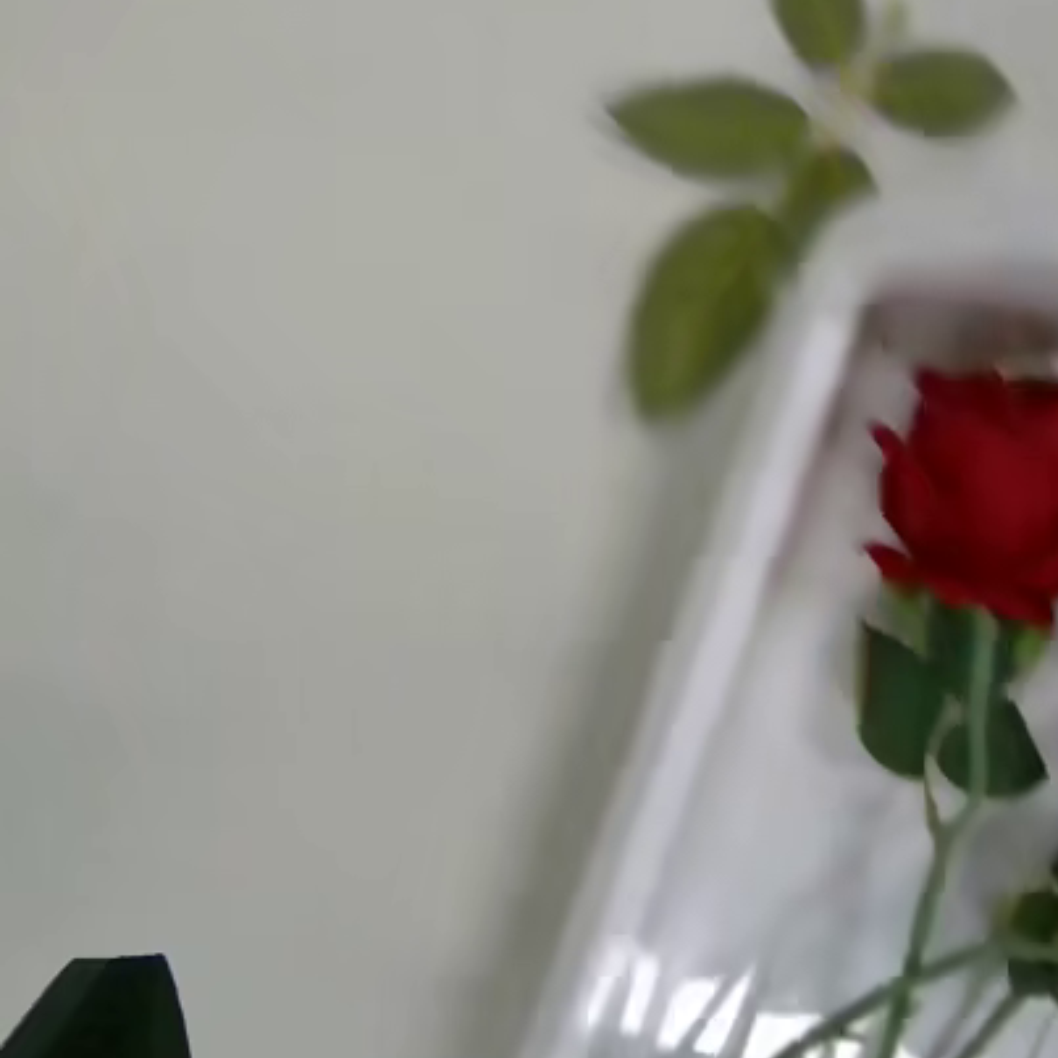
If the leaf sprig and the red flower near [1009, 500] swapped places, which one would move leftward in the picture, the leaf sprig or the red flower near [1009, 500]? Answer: the red flower
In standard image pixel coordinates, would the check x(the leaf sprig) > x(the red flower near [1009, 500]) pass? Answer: no
